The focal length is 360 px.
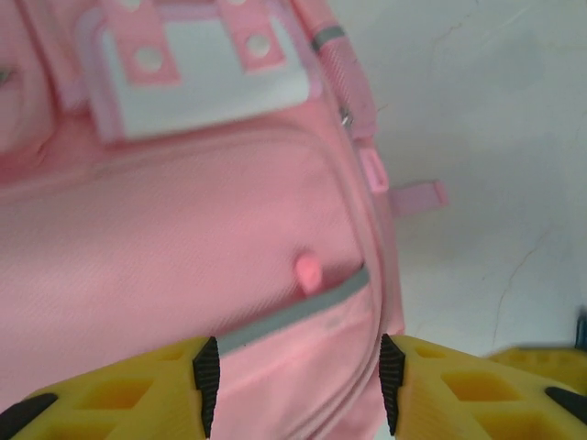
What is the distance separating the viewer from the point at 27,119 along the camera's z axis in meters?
0.14

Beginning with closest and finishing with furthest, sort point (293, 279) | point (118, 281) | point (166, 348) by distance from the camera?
point (166, 348) < point (118, 281) < point (293, 279)

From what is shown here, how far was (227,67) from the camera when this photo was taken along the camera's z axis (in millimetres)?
186

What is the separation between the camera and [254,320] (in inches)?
6.84

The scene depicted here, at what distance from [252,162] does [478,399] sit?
0.14 meters

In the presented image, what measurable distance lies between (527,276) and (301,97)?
370 millimetres

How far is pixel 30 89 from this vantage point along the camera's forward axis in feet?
0.48

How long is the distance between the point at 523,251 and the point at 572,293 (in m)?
0.10

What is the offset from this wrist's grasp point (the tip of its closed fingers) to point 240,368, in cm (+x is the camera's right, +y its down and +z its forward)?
(-2.6, 3.4, 7.2)

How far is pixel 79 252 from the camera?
14.1cm

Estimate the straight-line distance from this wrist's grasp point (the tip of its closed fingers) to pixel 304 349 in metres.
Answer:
0.09

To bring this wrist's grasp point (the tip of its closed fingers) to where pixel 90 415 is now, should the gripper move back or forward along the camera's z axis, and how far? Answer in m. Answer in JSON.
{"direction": "back", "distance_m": 0.036}

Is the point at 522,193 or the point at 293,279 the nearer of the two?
the point at 293,279

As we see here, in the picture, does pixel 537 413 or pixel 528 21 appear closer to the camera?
pixel 537 413

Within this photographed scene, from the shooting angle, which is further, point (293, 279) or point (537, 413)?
point (293, 279)

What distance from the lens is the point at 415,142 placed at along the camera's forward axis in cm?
37.1

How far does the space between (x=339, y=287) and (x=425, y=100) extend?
27.9 centimetres

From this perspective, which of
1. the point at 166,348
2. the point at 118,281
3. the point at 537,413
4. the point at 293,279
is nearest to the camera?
the point at 537,413

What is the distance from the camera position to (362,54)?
35.7 centimetres

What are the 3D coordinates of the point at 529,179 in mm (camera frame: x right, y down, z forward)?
(288, -49, 437)

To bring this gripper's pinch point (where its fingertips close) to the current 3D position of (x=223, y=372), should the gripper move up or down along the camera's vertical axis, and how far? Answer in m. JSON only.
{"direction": "down", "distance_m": 0.034}

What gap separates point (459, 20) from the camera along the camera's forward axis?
418 millimetres

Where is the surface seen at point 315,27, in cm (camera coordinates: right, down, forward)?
(1.6, -14.8, 27.7)

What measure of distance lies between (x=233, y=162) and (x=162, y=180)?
3.4cm

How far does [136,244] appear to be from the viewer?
5.93 inches

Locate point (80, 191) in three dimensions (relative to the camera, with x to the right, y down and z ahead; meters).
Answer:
(-0.087, -0.011, 0.145)

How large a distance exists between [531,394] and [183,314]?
13.2 centimetres
